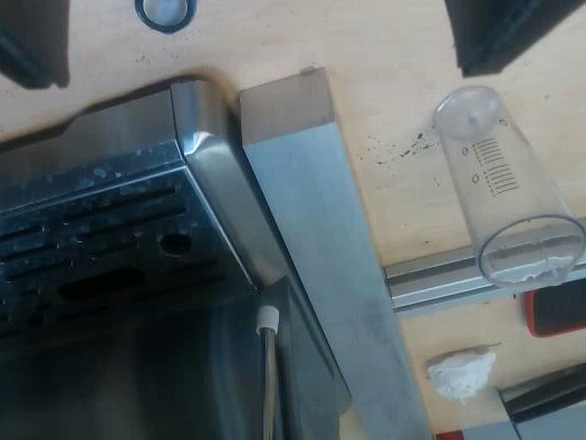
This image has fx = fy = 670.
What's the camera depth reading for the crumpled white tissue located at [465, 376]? Approx. 57.7cm
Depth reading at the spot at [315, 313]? Approx. 46.3cm
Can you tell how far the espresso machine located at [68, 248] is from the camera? Approx. 38.5cm
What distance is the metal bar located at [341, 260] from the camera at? Approx. 42.1cm
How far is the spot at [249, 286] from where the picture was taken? Approx. 42.0cm
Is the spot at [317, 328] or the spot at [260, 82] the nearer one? The spot at [260, 82]
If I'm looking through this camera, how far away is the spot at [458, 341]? Approx. 57.9cm
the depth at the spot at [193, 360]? Approx. 40.6cm
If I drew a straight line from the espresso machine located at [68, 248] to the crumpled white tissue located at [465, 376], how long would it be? Approx. 35.1cm
